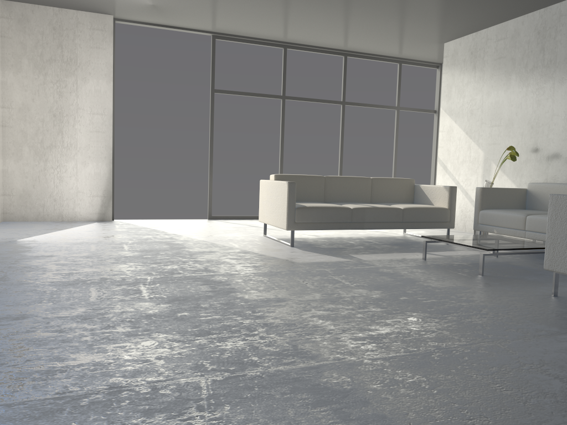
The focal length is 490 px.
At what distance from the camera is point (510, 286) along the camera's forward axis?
3.09 metres

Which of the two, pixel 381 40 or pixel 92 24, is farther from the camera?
pixel 381 40

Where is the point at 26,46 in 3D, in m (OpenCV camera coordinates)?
(-2.94, -1.90, 5.63)

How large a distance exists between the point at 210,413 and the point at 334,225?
3.34m

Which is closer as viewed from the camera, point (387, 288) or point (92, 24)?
point (387, 288)

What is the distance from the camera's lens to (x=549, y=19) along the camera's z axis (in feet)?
16.9

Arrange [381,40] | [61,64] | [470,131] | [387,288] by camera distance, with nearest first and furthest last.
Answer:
[387,288] → [61,64] → [470,131] → [381,40]

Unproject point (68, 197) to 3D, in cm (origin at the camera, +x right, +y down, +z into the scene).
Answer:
(-259, -18, 592)

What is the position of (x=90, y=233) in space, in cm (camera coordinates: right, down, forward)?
(-194, 21, 494)

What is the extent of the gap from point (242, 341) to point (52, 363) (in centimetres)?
67

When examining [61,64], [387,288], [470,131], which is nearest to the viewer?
[387,288]

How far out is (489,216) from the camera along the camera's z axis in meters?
4.78

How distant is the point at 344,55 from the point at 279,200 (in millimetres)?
3606

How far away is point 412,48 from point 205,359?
6341 mm

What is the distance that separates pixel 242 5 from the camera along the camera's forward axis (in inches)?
214

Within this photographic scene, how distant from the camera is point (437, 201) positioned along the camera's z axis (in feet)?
17.1

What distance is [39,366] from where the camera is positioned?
161 centimetres

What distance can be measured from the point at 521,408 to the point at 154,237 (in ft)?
12.7

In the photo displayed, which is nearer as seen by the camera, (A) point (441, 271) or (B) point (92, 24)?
(A) point (441, 271)

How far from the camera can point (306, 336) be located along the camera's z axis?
2003 millimetres

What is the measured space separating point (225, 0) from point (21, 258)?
341 cm

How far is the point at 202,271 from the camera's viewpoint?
3.23 m

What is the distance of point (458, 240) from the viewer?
150 inches
